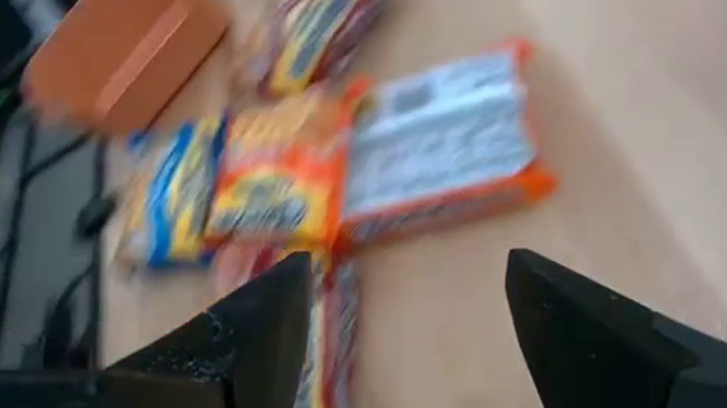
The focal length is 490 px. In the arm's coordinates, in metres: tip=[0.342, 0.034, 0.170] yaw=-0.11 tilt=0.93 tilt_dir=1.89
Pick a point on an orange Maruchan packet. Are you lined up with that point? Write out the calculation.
Orange Maruchan packet: pixel (443, 162)
Where the gripper would land if it went straight down: (552, 359)
Offset right in the picture ≈ -0.038 m
Offset up in the picture ≈ 0.109 m
Picture right, in the arm's axes = (cos(yaw), sin(yaw)) = (cos(-0.11), sin(-0.11)) = (0.994, -0.110)
Picture up, in the arm's axes = (-sin(yaw), cos(yaw)) = (0.110, 0.994)
Move = offset right · picture right + offset up · picture up = -0.038 · (0.994, -0.110) + 0.109 · (0.110, 0.994) = (-0.026, 0.113) m
Goal = tip + move = (0.342, 0.034) + (-0.026, 0.113) = (0.316, 0.147) m
Length of the move = √((-0.026)² + 0.113²) = 0.116 m
Lined up (within 0.02 m)? 0.116 ≥ 0.02, so no
